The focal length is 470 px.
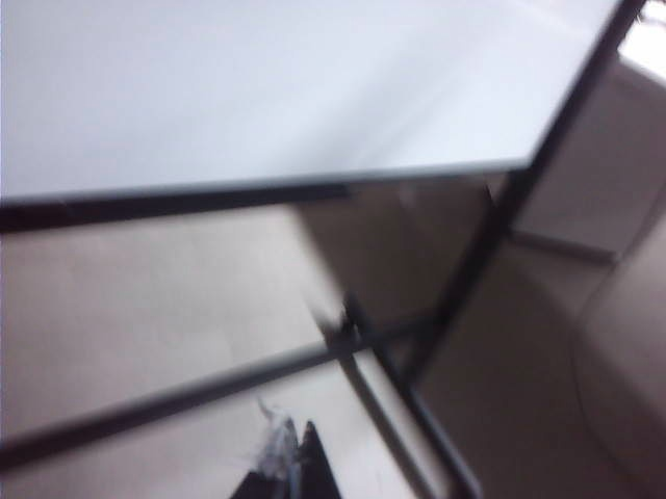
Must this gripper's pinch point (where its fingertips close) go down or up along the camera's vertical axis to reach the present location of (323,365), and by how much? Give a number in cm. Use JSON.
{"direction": "down", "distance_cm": 15.6}

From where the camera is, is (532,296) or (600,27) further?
(532,296)

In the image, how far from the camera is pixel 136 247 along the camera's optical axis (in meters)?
1.351

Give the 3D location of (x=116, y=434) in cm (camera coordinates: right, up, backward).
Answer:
(-31.0, -25.2, -65.2)

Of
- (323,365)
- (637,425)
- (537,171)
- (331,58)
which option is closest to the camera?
(331,58)

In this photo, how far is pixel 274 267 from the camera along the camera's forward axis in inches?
55.89

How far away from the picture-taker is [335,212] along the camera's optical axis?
1.703m

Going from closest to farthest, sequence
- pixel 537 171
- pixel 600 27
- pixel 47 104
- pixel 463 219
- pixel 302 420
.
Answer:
pixel 47 104, pixel 600 27, pixel 537 171, pixel 302 420, pixel 463 219

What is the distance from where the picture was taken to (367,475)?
0.999 m

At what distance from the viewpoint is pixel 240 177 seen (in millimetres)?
456

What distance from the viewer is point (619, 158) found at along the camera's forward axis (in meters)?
1.580

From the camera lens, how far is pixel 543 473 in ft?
3.620

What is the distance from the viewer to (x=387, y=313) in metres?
1.391

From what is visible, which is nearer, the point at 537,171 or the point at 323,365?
the point at 537,171

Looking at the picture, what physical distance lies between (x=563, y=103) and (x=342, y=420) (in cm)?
79.2

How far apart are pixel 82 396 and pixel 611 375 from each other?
1.395 metres

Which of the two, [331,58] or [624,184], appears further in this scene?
[624,184]

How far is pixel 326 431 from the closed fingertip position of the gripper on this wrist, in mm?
1024

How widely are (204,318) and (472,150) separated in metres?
0.863

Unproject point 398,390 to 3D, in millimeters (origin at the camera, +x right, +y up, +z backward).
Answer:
(129, -321, -1085)

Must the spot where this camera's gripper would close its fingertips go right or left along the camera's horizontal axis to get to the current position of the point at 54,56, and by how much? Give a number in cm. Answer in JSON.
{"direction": "left", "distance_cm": 18.3}

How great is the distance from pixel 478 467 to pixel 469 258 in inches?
21.14

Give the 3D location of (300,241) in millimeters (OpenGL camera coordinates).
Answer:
(-136, 30, -1539)

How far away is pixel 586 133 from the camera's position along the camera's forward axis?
1536mm

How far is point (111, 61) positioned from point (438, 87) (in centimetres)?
31.7

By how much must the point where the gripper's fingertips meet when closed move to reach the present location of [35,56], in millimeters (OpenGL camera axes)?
(-192, 166, -216)

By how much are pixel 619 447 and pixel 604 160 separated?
2.982 feet
